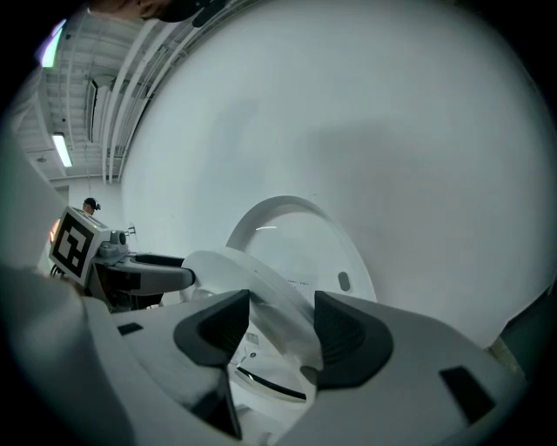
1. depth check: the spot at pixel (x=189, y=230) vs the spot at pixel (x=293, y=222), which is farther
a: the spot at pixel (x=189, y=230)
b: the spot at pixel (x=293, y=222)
a
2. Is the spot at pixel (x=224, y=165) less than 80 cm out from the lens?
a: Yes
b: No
a
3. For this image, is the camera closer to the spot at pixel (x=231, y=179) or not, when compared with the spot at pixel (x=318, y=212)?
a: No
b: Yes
a
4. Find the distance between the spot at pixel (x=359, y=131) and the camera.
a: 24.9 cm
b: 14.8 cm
a
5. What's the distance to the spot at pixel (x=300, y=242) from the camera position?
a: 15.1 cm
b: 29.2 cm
b
